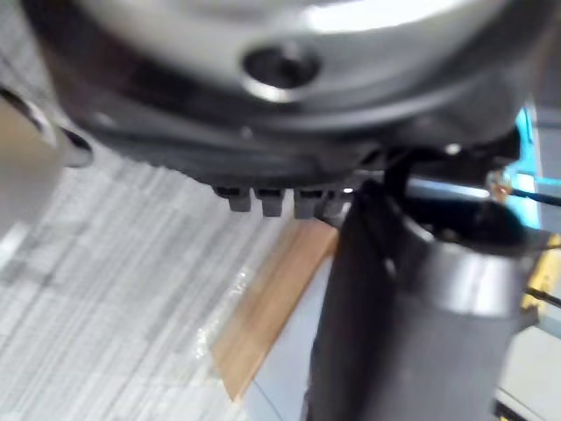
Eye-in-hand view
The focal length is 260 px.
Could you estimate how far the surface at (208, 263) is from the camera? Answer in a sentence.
From the lens, the surface at (208, 263) is about 83.6 centimetres away.
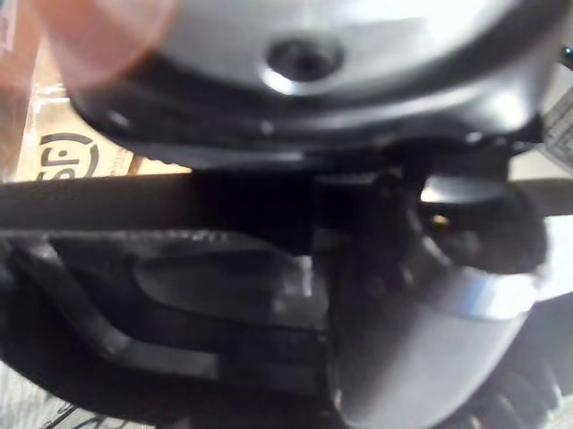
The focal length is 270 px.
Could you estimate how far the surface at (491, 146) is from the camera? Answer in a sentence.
From the lens, the surface at (491, 146) is about 5.5 centimetres away.
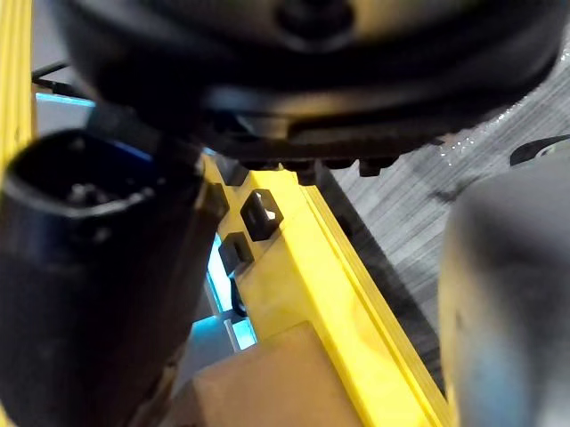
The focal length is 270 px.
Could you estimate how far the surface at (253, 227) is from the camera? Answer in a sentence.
From the lens, the surface at (253, 227) is about 81.1 centimetres away.
